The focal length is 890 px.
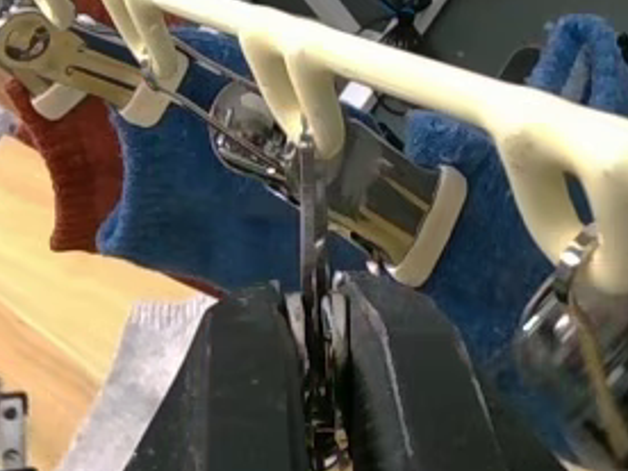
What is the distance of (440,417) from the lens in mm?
73

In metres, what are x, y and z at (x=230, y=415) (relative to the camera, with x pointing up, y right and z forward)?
(-0.015, -0.007, 0.072)

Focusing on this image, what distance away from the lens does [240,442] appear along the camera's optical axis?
0.228 feet

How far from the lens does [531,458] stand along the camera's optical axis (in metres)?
0.071

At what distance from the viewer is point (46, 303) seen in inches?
22.79

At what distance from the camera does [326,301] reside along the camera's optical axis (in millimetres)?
99

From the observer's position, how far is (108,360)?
0.520 meters

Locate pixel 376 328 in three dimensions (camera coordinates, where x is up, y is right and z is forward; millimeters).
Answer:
(-9, 6, 86)

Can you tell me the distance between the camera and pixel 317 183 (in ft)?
0.339

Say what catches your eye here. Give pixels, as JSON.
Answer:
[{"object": "metal clip", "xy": [381, 203]}]

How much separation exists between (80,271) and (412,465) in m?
0.534

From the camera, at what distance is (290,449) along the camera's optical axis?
0.070 m
